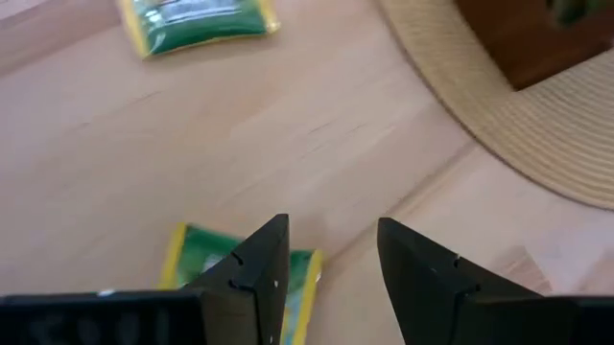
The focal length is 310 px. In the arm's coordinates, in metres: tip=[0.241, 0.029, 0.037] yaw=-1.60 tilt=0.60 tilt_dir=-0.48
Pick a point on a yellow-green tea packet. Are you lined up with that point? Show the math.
Yellow-green tea packet: at (197, 254)
Where the gripper would land, going straight down: (302, 230)
Error right in the picture ≈ -0.049 m
Error up in the picture ≈ -0.011 m
Picture right, in the arm's axes = (cos(yaw), sin(yaw)) = (cos(-1.60), sin(-1.60)) = (-0.029, -1.000)
Picture up, in the arm's axes = (-sin(yaw), cos(yaw)) = (1.000, -0.029)
Move = error right × picture right + error up × picture up = -0.049 × (-0.029, -1.000) + (-0.011) × (1.000, -0.029) = (-0.010, 0.049) m
Target = tip + move = (0.241, 0.029) + (-0.010, 0.049) = (0.231, 0.078) m
Distance to move = √((-0.010)² + 0.049²) = 0.050 m
Lined up (within 0.02 m)? 0.050 ≥ 0.02, so no
